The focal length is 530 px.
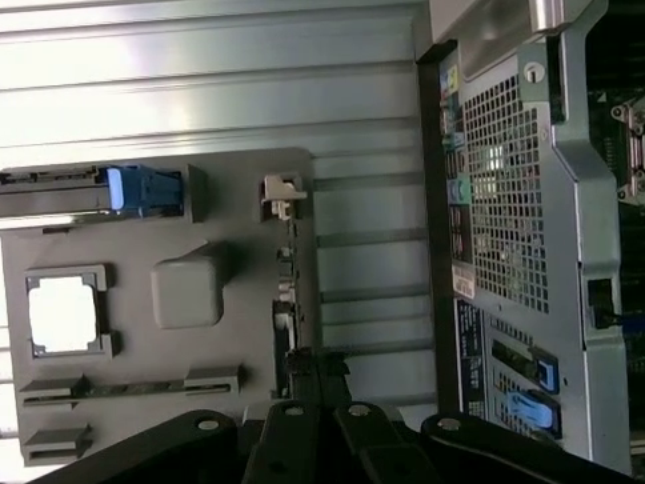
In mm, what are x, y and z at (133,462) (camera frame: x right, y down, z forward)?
(-32, 37, 88)

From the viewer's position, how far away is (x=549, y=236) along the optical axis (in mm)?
234

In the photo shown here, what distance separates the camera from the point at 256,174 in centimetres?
36.0

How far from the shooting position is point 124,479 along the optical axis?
0.09 metres

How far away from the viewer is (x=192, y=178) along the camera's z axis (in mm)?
329

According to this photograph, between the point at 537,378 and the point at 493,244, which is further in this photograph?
the point at 493,244

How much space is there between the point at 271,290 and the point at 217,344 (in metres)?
0.05

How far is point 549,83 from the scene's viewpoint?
0.733 feet

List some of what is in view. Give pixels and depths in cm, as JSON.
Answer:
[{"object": "gpu", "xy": [285, 288], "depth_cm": 29.7}, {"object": "holder tray", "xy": [160, 182], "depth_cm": 26.6}]

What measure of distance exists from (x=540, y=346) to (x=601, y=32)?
231 mm

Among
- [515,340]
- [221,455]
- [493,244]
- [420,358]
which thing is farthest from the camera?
[420,358]

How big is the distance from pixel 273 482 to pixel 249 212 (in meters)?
0.29

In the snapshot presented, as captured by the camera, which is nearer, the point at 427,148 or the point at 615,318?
the point at 615,318

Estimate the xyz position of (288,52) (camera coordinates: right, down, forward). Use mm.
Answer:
(-24, -132, 360)

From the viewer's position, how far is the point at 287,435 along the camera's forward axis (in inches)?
3.91

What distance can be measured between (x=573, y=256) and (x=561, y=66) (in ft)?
0.26

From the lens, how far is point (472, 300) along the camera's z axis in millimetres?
335

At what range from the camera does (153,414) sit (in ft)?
1.20
